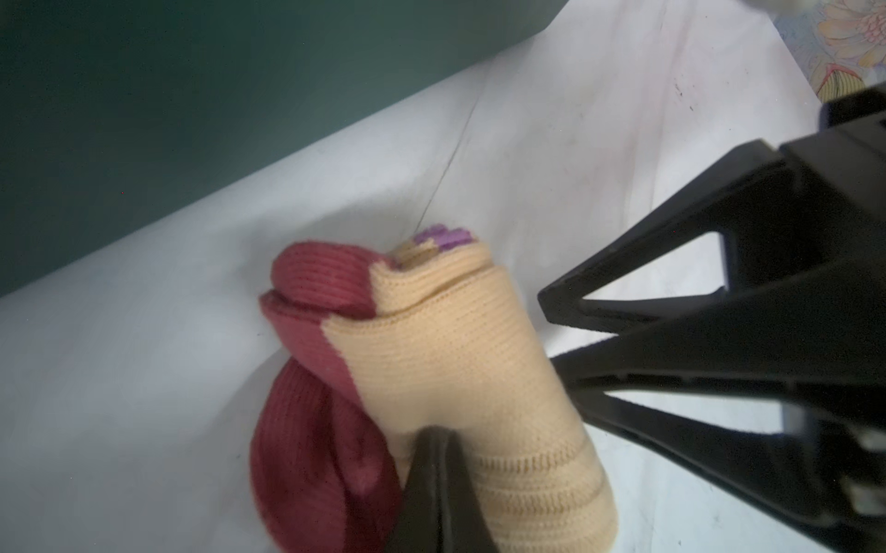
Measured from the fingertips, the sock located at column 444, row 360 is 1.5 inches away.
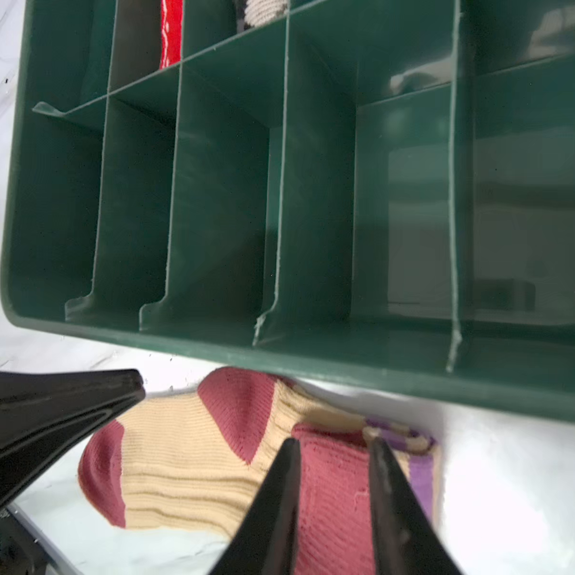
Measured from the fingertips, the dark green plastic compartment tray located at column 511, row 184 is 5.0 inches away.
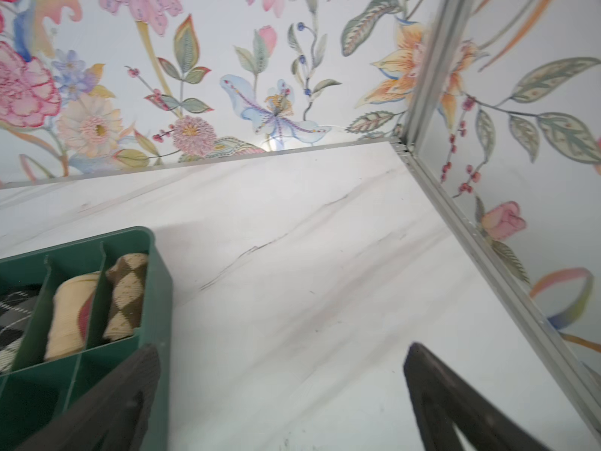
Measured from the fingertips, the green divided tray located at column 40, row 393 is 11.5 inches away.
